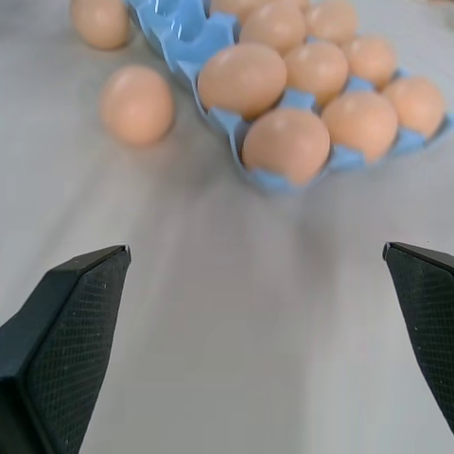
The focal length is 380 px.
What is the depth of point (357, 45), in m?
0.236
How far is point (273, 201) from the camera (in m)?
0.206
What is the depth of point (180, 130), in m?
0.237
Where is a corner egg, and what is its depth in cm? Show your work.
Pixel: (360, 118)
Endpoints: (329, 104), (395, 139)
Apparent span = √((395 - 329)² + (139 - 104)²) = 75 px
Actual span ≈ 4.0 cm
Depth = focal length · actual span / apparent span = 380 · 4.0 / 75 = 20.3 cm
